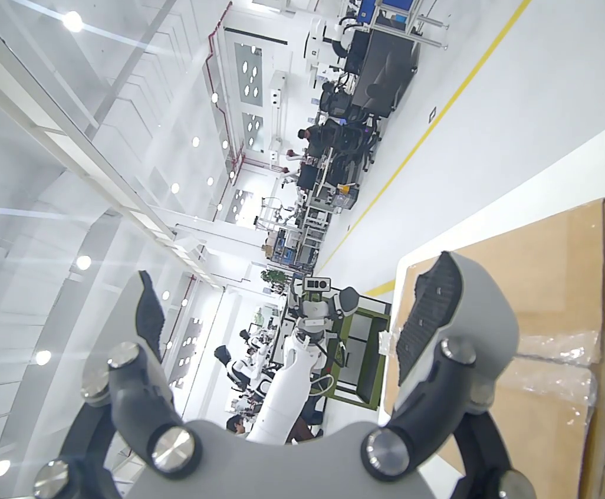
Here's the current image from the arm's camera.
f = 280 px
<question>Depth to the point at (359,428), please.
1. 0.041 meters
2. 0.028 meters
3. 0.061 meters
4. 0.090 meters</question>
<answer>3</answer>
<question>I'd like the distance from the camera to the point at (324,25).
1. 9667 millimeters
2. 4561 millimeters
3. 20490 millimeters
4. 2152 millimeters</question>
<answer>2</answer>
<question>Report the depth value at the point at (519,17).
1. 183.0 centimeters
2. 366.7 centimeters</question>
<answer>1</answer>
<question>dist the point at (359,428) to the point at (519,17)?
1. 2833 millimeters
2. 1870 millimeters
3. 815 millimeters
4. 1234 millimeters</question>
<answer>1</answer>
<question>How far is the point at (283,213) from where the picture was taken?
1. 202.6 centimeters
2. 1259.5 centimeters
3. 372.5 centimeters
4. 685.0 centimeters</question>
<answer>4</answer>
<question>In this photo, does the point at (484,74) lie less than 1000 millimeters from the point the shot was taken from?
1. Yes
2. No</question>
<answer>2</answer>
